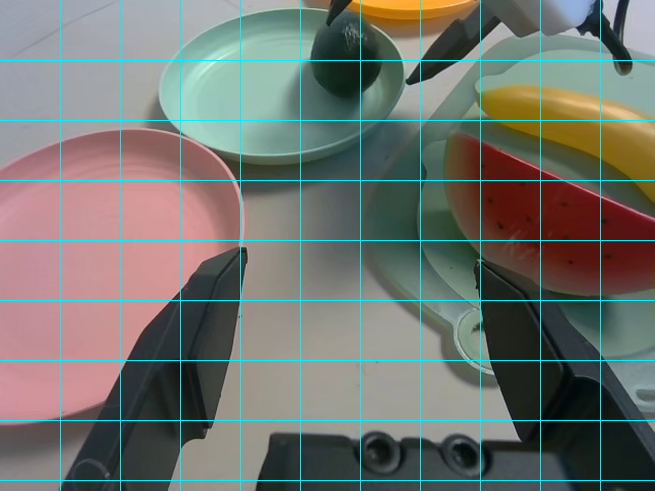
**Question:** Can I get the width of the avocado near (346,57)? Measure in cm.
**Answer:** ~5.9 centimetres

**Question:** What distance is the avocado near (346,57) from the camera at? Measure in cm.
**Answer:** ~31.9 centimetres

